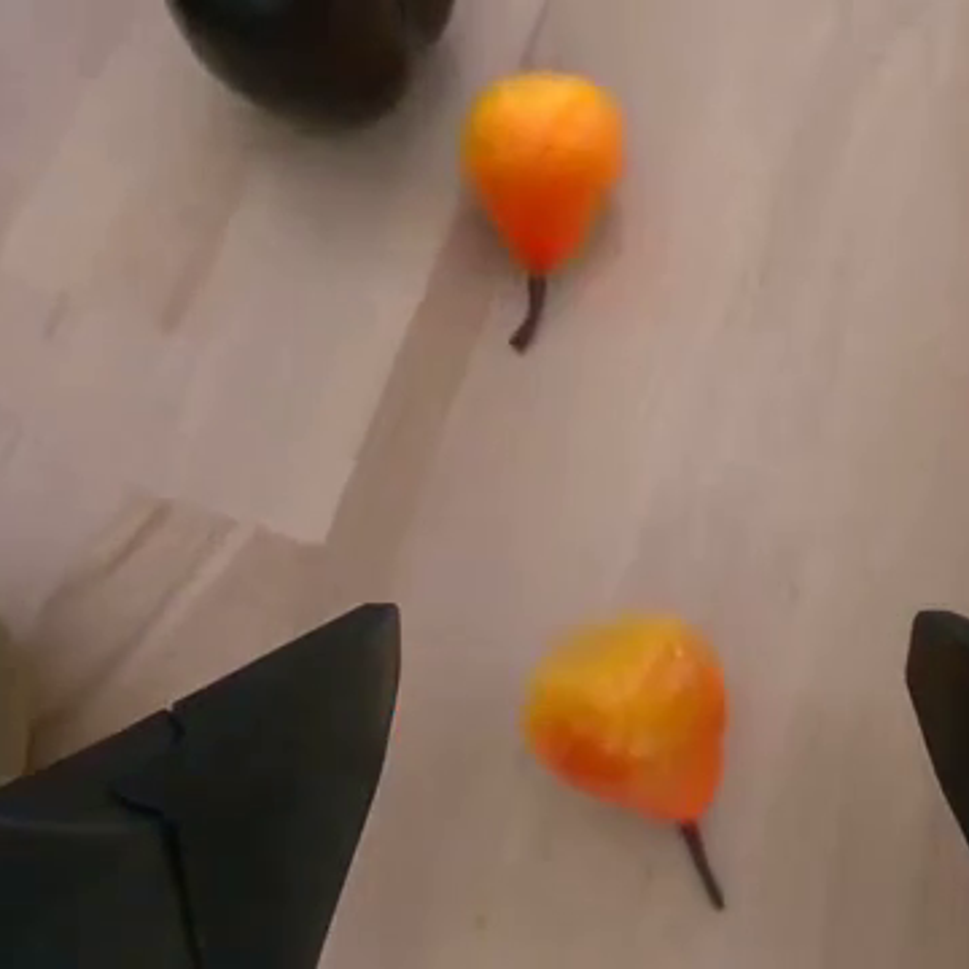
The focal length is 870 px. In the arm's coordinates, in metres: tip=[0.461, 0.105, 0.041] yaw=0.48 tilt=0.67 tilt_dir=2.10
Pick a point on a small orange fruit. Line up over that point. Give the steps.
Small orange fruit: pixel (545, 133)
Where the gripper would land: (663, 664)
Error right in the image ≈ -0.020 m
Error up in the image ≈ 0.094 m
Image right, in the arm's axes = (cos(yaw), sin(yaw)) = (cos(0.48), sin(0.48)) = (0.887, 0.462)
Image up, in the arm's axes = (-sin(yaw), cos(yaw)) = (-0.462, 0.887)
Move = error right × image right + error up × image up = -0.020 × (0.887, 0.462) + 0.094 × (-0.462, 0.887) = (-0.061, 0.074) m
Goal = tip + move = (0.461, 0.105) + (-0.061, 0.074) = (0.400, 0.179) m
Distance to move = √((-0.061)² + 0.074²) = 0.096 m
Lined up before moving (within 0.02 m)? 0.096 ≥ 0.02, so no
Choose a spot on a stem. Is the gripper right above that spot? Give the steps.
Stem: pixel (687, 830)
Where the gripper would land: (663, 664)
Error right in the image ≈ 0.004 m
Error up in the image ≈ -0.026 m
Image right, in the arm's axes = (cos(yaw), sin(yaw)) = (cos(0.48), sin(0.48)) = (0.887, 0.462)
Image up, in the arm's axes = (-sin(yaw), cos(yaw)) = (-0.462, 0.887)
Move = error right × image right + error up × image up = 0.004 × (0.887, 0.462) + (-0.026) × (-0.462, 0.887) = (0.016, -0.021) m
Goal = tip + move = (0.461, 0.105) + (0.016, -0.021) = (0.477, 0.084) m
Distance to move = √(0.016² + (-0.021)²) = 0.026 m
Lined up (within 0.02 m)? 0.026 ≥ 0.02, so no
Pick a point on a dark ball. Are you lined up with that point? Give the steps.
Dark ball: pixel (316, 55)
Where the gripper would land: (663, 664)
Error right in the image ≈ -0.063 m
Error up in the image ≈ 0.112 m
Image right, in the arm's axes = (cos(yaw), sin(yaw)) = (cos(0.48), sin(0.48)) = (0.887, 0.462)
Image up, in the arm's axes = (-sin(yaw), cos(yaw)) = (-0.462, 0.887)
Move = error right × image right + error up × image up = -0.063 × (0.887, 0.462) + 0.112 × (-0.462, 0.887) = (-0.108, 0.070) m
Goal = tip + move = (0.461, 0.105) + (-0.108, 0.070) = (0.353, 0.175) m
Distance to move = √((-0.108)² + 0.070²) = 0.129 m
Lined up (within 0.02 m)? 0.129 ≥ 0.02, so no
